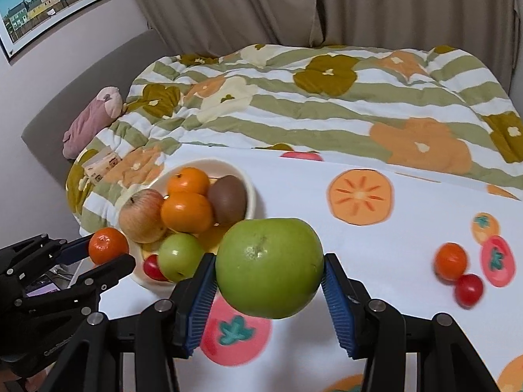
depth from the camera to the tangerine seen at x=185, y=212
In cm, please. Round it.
24
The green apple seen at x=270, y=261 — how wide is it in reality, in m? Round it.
0.05
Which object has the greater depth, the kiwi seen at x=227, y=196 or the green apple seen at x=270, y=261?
kiwi
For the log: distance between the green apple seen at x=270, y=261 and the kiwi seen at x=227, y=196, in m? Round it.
0.18
